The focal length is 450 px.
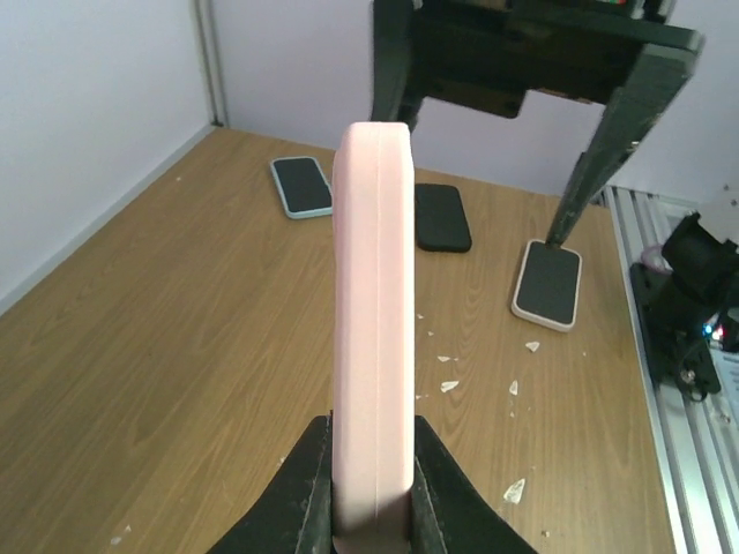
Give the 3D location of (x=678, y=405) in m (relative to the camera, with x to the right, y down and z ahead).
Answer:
(0.332, 0.133, 0.480)

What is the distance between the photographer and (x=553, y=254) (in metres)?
0.62

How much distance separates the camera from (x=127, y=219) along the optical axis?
625mm

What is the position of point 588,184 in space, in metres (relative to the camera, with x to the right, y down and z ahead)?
(0.084, -0.037, 0.172)

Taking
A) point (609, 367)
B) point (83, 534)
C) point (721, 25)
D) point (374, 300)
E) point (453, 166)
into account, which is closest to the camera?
point (374, 300)

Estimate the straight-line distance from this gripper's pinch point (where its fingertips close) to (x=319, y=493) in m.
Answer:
0.03

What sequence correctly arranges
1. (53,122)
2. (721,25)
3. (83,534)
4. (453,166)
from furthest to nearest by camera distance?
1. (453,166)
2. (721,25)
3. (53,122)
4. (83,534)

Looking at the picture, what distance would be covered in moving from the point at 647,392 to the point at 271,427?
40.0 centimetres

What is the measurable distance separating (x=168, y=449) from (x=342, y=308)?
40.9 centimetres

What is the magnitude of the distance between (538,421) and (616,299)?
23.3 centimetres

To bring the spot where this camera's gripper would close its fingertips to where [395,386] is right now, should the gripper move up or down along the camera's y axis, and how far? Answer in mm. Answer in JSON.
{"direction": "up", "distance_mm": 19}

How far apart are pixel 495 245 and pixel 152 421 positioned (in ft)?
1.58

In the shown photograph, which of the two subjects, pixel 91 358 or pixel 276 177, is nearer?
pixel 91 358

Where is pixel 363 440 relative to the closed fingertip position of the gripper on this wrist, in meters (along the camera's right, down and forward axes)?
(-0.001, -0.012, -0.031)

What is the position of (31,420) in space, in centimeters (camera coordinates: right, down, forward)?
(-31.1, 12.9, 41.4)

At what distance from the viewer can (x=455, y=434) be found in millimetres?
437

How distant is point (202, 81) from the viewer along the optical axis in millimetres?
814

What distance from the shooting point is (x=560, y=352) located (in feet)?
1.70

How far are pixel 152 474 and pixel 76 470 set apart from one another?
0.07 metres

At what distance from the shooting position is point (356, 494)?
6.4 centimetres

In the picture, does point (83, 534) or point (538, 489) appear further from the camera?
point (538, 489)

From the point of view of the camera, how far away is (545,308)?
1.804ft

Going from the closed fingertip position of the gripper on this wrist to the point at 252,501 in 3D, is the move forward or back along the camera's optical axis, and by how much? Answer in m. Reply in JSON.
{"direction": "forward", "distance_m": 0.285}

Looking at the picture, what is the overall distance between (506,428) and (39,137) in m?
0.62

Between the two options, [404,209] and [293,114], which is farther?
[293,114]

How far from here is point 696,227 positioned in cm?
46.4

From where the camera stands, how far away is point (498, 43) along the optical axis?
19.4 cm
